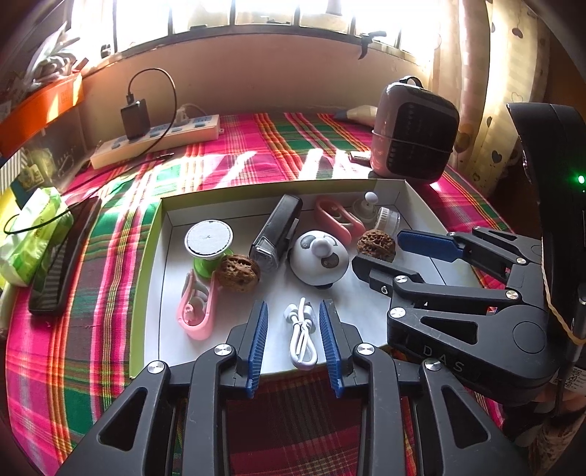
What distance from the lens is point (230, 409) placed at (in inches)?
4.10

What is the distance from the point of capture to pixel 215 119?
324mm

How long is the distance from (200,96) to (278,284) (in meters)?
0.464

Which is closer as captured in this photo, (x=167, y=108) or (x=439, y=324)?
(x=439, y=324)

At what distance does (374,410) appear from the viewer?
0.049 m

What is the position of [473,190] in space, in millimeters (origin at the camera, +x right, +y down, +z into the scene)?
(332, -106, 306)

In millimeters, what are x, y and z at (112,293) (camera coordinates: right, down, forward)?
(-150, 38, 140)

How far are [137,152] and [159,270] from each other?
10.79 inches

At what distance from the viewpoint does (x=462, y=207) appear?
26.2 centimetres

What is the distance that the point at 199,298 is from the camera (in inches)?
5.25

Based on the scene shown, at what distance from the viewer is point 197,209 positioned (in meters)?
0.183

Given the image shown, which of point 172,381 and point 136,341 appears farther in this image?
point 136,341

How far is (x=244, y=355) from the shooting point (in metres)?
0.075

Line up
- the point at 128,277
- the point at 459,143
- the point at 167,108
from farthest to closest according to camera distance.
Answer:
the point at 167,108, the point at 459,143, the point at 128,277

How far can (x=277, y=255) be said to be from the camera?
0.508 ft

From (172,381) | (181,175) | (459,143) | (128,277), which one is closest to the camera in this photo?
(172,381)

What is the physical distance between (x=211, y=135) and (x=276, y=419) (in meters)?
0.369

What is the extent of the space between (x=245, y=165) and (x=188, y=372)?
247mm

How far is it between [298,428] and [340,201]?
19.2 centimetres

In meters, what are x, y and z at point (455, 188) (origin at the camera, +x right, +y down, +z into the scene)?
(0.270, -0.100, 0.296)

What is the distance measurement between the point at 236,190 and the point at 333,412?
17.7 cm

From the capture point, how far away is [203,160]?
0.268 m

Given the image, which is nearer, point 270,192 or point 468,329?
point 468,329
